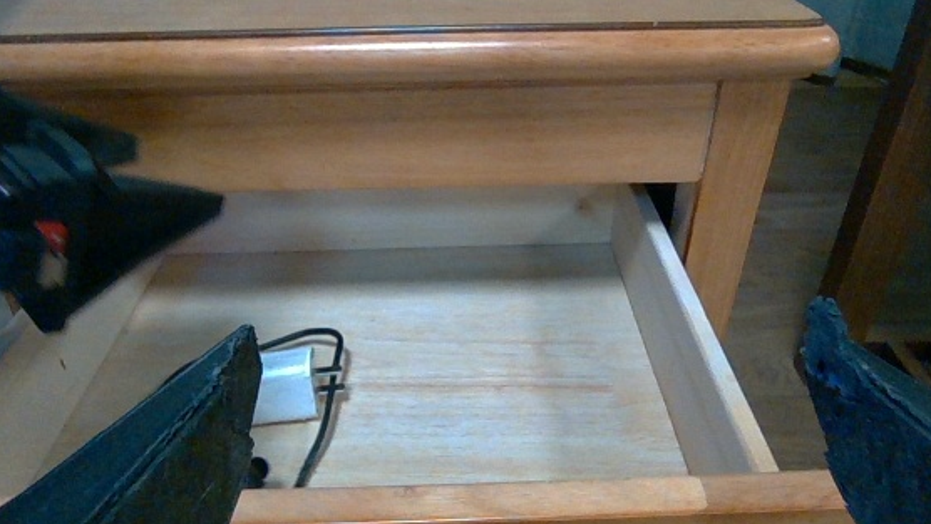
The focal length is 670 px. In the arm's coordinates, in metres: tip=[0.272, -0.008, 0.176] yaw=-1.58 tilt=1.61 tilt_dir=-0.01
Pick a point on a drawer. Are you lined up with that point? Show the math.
Drawer: at (675, 339)
Spot straight below the gripper: below the picture
Error right in the picture ≈ 0.098 m
Error up in the picture ≈ 0.201 m
Picture right, in the arm's axes = (cos(yaw), sin(yaw)) = (cos(-1.58), sin(-1.58)) = (-0.009, -1.000)
Picture up, in the arm's axes = (-sin(yaw), cos(yaw)) = (1.000, -0.009)
Move = error right × picture right + error up × picture up = 0.098 × (-0.009, -1.000) + 0.201 × (1.000, -0.009) = (0.200, -0.100) m
New position = tip + move = (0.272, -0.008) + (0.200, -0.100) = (0.472, -0.108) m
Length of the move = √(0.200² + (-0.100)²) = 0.224 m
Lined up (within 0.02 m)? 0.224 ≥ 0.02, so no
